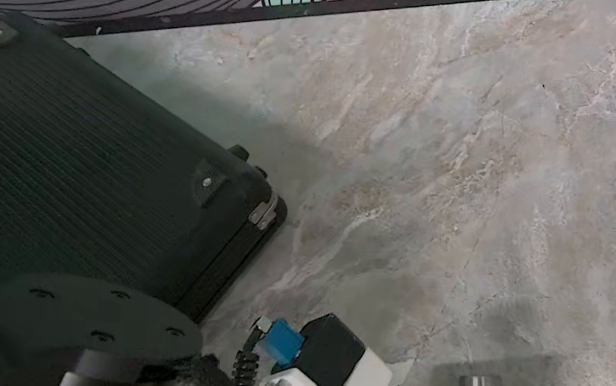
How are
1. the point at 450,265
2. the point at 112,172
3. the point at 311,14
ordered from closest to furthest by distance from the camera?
the point at 450,265, the point at 112,172, the point at 311,14

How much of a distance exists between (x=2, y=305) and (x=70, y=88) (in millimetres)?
323

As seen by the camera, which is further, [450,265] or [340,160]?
[340,160]

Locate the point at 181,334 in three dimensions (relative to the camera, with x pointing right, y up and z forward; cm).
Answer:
(-3.8, -4.4, 19.9)

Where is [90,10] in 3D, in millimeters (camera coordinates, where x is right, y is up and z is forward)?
(-211, 180, 622)

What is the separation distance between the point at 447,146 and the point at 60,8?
0.444m

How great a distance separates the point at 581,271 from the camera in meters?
0.320

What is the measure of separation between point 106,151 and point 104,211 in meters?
0.045

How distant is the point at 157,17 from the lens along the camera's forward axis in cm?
60.3

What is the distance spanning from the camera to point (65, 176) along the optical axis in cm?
42.3

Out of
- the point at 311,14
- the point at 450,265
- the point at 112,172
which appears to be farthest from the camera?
the point at 311,14

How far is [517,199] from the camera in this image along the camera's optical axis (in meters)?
0.359

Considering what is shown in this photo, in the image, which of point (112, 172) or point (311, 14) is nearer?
point (112, 172)

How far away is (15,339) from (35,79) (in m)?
0.359

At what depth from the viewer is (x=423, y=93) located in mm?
430

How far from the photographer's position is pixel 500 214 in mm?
359

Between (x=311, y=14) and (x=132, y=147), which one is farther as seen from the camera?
(x=311, y=14)

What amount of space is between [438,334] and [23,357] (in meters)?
0.241

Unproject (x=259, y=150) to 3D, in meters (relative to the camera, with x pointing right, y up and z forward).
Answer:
(-0.033, 0.033, 0.456)

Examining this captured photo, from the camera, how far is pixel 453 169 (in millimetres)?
388

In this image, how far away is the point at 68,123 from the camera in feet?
1.462

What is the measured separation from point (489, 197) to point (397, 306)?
0.334 ft

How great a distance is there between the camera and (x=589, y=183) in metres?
0.344
